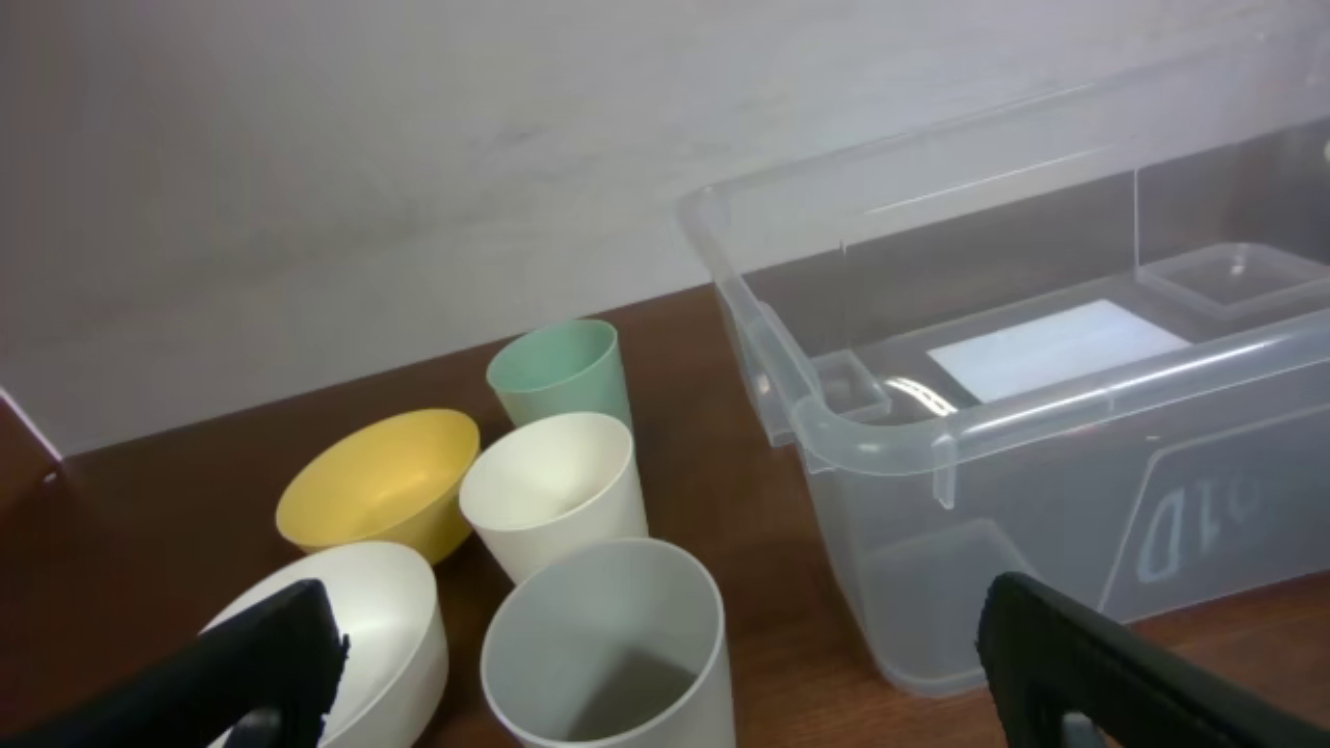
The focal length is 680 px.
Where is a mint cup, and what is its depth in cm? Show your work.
Pixel: (570, 356)
Endpoints: (487, 374), (622, 374)
Span in pixels = 622 − 487 = 135 px
Physical span ≈ 7.7 cm
Distance = focal length × physical span ÷ span in pixels = 680 × 7.7 ÷ 135 = 38.8 cm
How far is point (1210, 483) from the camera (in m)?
0.211
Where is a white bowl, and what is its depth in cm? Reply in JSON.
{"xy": [377, 574], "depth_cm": 32.6}
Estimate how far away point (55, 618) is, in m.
0.423
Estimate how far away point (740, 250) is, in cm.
41.3
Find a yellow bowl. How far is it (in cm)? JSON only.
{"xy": [370, 491], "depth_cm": 42.9}
